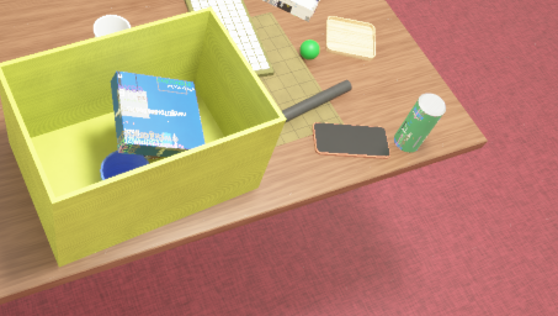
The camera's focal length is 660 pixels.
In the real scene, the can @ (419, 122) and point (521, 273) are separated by 1.25 m, point to point.
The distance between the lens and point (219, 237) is 2.11 m.
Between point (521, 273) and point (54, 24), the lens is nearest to point (54, 24).
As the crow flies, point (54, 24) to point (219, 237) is 0.99 m.
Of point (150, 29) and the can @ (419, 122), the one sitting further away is the can @ (419, 122).
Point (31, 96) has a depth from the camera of 1.07 m.
